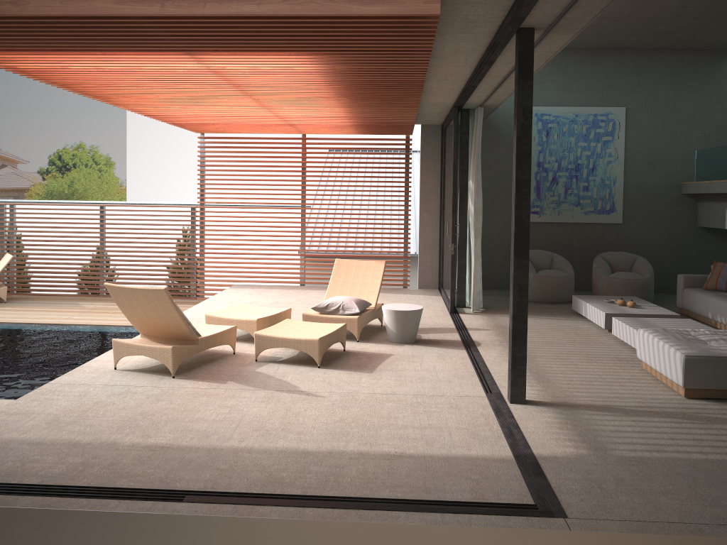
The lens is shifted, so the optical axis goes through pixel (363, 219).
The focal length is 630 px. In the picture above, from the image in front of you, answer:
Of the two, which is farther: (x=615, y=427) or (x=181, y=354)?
(x=181, y=354)

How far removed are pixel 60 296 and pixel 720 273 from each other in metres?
11.1

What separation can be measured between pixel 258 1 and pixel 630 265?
8.24 metres

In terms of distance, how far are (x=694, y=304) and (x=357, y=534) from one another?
28.1ft

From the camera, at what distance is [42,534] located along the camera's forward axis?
1306 mm

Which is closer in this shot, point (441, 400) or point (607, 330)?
point (441, 400)

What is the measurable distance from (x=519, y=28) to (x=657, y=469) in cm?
323

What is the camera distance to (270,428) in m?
4.40

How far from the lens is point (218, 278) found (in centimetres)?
1611

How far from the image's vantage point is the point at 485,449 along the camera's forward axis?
13.4 feet

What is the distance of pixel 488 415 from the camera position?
4745 millimetres

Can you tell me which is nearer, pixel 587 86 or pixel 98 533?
pixel 98 533

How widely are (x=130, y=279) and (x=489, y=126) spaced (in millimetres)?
7182

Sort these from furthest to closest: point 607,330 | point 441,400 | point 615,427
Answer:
1. point 607,330
2. point 441,400
3. point 615,427

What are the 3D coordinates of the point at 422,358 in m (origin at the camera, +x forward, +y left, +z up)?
(6.44, -0.60, -1.42)

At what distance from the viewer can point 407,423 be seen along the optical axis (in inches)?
179

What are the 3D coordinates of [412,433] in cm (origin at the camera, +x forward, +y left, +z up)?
(436, -34, -148)

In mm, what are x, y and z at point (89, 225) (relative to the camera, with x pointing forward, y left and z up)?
(19110, 8358, -166)

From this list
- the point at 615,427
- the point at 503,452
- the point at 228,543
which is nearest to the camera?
the point at 228,543

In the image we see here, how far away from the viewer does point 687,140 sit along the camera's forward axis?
11.0m

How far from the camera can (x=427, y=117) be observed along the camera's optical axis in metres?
10.3

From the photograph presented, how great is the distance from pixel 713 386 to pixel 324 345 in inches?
133

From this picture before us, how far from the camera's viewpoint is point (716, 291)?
8638 mm
